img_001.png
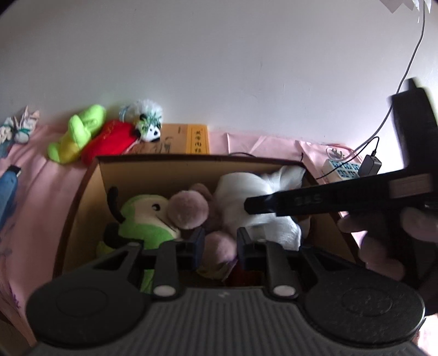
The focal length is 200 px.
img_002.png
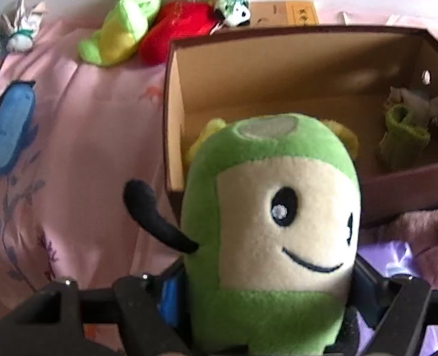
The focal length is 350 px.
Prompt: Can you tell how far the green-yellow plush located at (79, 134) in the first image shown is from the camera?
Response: Looks like 34.2 cm.

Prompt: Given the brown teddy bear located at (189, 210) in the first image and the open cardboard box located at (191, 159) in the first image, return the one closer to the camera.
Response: It looks like the brown teddy bear is nearer.

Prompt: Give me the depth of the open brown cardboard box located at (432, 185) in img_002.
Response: Depth: 25.6 cm.

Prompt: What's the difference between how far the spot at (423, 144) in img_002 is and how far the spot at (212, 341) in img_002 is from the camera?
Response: It's 19.4 cm farther away.

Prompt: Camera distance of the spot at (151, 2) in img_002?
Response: About 53.9 cm.

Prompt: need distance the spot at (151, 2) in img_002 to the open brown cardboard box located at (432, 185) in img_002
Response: 51.0 cm or so.

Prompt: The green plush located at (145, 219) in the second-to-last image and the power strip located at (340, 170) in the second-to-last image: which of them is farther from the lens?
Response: The farther one is the power strip.

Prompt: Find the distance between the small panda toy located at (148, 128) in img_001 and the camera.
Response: The camera is 43.7 cm from the small panda toy located at (148, 128) in img_001.

